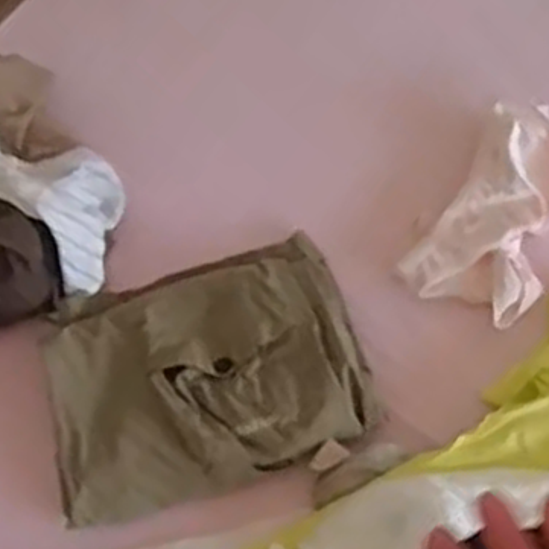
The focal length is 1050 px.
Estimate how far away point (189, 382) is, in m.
0.90
